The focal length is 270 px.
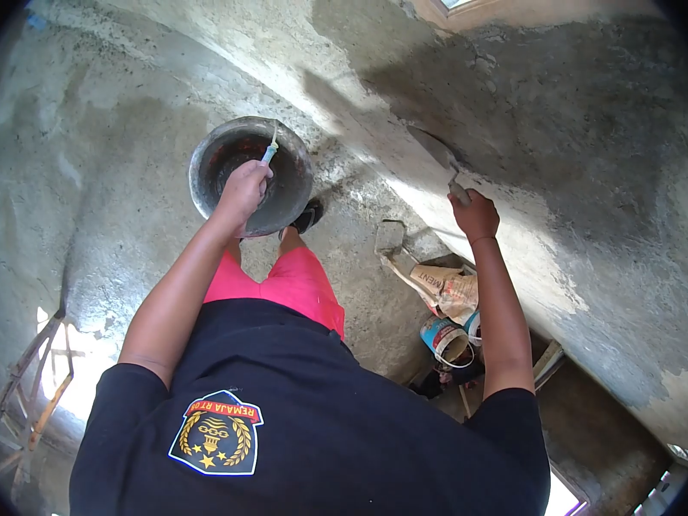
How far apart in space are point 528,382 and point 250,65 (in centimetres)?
121.1

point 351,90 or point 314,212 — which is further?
point 314,212

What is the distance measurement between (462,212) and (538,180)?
6.91 inches

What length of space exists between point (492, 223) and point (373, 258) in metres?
1.053

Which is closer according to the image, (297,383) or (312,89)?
(297,383)

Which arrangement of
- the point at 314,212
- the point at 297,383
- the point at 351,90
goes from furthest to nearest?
the point at 314,212 > the point at 351,90 > the point at 297,383

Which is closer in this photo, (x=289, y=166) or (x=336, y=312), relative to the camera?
(x=336, y=312)

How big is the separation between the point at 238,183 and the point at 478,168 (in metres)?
0.498

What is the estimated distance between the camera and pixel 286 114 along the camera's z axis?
1007mm

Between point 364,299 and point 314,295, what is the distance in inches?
40.05

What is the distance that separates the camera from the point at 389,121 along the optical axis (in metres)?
0.621

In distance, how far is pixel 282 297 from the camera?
1.752 ft

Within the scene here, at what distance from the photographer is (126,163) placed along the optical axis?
0.823 metres

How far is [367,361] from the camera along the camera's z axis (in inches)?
70.89

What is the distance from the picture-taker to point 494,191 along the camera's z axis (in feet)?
1.806

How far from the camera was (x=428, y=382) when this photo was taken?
6.486 ft

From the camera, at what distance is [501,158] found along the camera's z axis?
41.1 cm

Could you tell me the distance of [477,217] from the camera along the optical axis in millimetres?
471

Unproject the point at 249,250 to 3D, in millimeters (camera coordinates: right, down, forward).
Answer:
(-465, -37, 1244)

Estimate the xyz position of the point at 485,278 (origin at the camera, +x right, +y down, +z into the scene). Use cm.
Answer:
(25.0, 3.4, 42.0)

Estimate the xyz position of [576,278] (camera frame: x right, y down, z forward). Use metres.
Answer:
(0.640, 0.052, 0.518)

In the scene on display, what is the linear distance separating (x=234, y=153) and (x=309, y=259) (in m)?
0.391

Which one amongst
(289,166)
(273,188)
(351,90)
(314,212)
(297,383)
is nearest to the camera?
(297,383)
